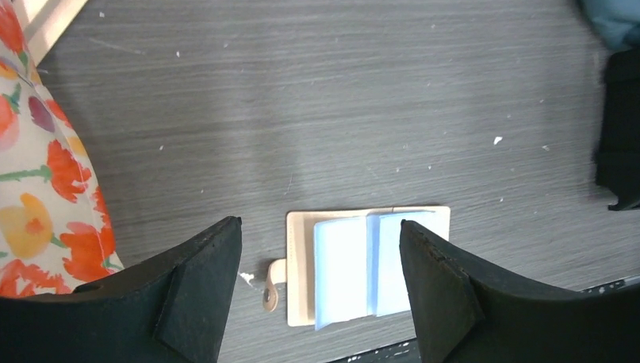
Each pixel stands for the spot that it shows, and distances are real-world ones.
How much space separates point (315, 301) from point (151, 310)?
25.6 centimetres

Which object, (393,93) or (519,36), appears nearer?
(393,93)

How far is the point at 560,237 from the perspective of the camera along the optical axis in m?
0.382

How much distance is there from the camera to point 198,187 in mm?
278

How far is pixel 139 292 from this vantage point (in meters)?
0.071

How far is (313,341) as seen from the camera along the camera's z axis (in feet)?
1.043

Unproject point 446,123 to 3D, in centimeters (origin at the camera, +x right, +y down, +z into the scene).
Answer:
(12.3, -5.6, 33.0)

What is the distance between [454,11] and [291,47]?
0.161 m

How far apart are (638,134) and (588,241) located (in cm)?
12.9

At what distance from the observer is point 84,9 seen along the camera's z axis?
24.6cm

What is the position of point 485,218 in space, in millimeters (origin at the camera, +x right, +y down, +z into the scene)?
(173, 39, 353)

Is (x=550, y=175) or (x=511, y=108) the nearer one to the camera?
(x=511, y=108)

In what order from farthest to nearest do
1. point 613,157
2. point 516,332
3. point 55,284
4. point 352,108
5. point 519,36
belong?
point 613,157, point 519,36, point 352,108, point 55,284, point 516,332

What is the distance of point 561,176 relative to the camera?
1.226 ft

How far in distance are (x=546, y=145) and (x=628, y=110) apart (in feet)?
0.289

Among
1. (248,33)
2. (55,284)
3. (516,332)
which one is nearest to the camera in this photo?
(516,332)

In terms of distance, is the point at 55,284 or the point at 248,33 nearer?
the point at 55,284

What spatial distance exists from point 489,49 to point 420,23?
0.079 metres

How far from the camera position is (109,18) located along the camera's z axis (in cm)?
25.0

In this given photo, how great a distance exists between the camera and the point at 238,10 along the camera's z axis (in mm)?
272

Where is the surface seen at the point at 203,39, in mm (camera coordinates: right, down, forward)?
(-91, -110, 268)

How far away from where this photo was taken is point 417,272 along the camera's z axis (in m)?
0.120

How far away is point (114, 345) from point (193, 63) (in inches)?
9.74
